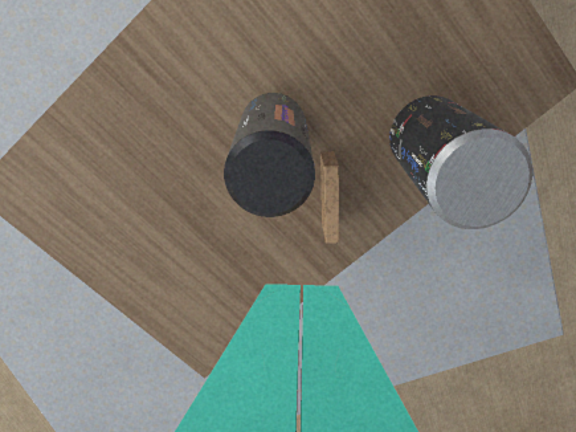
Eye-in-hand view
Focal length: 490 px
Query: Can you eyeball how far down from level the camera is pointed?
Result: 66°
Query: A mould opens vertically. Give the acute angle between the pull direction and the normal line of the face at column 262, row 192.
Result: 0°
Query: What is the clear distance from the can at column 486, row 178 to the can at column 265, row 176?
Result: 0.070m
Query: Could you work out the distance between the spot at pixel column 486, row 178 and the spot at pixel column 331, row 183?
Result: 0.123m
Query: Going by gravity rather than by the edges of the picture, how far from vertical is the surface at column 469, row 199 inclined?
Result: 90°
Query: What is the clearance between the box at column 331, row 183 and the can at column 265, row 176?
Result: 0.019m
